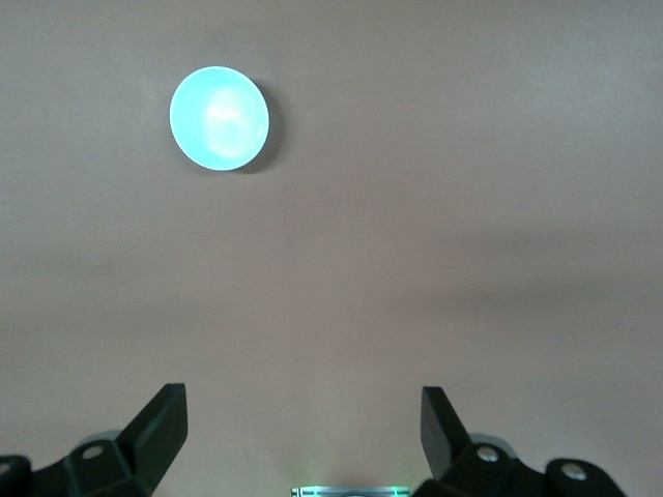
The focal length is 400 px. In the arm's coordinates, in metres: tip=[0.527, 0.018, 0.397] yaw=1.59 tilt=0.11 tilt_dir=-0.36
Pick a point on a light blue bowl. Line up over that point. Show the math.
Light blue bowl: at (220, 116)
Spot straight below the gripper: (335, 230)
Gap right in the picture ≈ -0.148 m
Gap up in the picture ≈ 0.152 m
Picture right, in the arm's axes = (cos(yaw), sin(yaw)) = (cos(1.59), sin(1.59)) = (-0.019, 1.000)
Picture up, in the arm's axes = (-sin(yaw), cos(yaw)) = (-1.000, -0.019)
Move = gap right * picture right + gap up * picture up = -0.148 * (-0.019, 1.000) + 0.152 * (-1.000, -0.019) = (-0.149, -0.151) m
New position = tip + move = (0.527, 0.018) + (-0.149, -0.151) = (0.378, -0.133) m
Distance to move = sqrt((-0.149)^2 + (-0.151)^2) = 0.212 m
Lined up before the move (within 0.02 m)? 0.212 >= 0.02, so no
